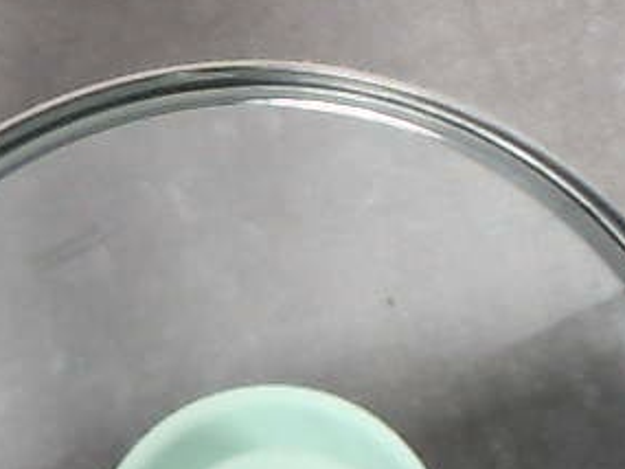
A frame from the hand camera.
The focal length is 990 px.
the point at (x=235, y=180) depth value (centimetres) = 36
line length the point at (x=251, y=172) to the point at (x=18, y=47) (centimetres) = 10
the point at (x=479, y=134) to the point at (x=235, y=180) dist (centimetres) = 20
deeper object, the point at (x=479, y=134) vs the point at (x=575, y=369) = point at (x=575, y=369)
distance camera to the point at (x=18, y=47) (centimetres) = 37
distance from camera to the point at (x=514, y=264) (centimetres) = 37
